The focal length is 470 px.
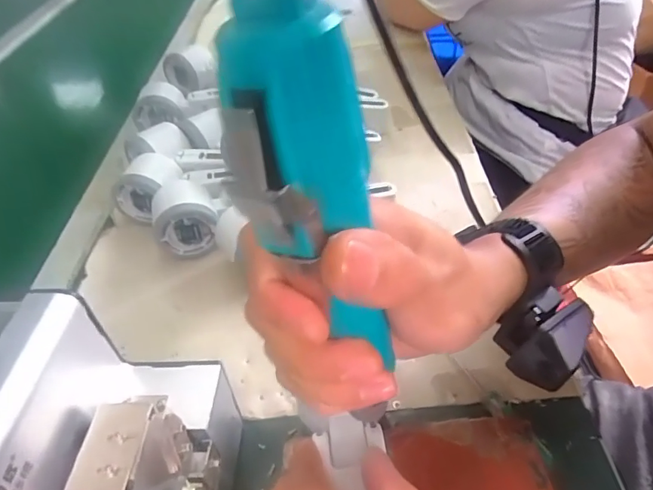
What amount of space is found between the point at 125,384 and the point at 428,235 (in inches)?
7.40

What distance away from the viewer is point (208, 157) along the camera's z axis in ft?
1.604

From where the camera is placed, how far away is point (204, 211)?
0.417 m

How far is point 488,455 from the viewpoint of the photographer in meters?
0.255

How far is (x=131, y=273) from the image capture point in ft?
1.412

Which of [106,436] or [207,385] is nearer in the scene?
[106,436]

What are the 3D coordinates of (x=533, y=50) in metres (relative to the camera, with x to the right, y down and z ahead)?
(0.285, -0.268, 0.628)

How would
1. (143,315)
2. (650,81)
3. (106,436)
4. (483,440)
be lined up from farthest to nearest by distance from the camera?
(650,81)
(143,315)
(483,440)
(106,436)

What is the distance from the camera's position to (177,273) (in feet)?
1.405

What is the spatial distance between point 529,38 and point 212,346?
0.566 m

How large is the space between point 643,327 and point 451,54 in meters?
0.853

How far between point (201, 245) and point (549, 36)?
0.532m

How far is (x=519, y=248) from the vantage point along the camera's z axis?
24.5 cm

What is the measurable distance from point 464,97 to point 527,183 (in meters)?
0.180

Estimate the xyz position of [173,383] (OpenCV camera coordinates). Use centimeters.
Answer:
(-8.6, 7.8, 26.6)

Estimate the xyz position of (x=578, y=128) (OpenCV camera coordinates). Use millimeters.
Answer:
(379, -176, 683)

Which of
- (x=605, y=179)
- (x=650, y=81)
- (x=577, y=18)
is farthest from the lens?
(x=650, y=81)

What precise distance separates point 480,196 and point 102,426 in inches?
15.54

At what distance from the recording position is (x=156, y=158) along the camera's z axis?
0.481 meters

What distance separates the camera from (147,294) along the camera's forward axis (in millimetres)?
413

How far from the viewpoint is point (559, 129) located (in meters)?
0.688

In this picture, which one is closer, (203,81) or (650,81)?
(203,81)

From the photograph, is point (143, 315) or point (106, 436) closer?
point (106, 436)
